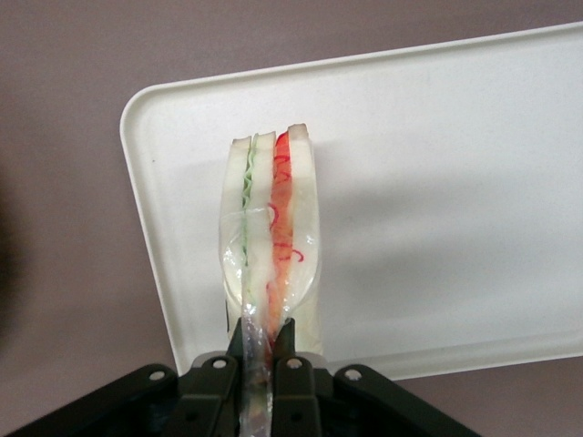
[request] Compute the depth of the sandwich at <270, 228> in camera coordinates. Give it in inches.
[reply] 6.5 in
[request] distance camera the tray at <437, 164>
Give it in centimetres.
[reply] 27.8 cm
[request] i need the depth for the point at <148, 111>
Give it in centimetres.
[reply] 26.7 cm
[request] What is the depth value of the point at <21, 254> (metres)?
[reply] 0.293 m
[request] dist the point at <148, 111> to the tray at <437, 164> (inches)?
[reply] 8.9 in
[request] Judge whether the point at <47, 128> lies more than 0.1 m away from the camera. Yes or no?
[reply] yes
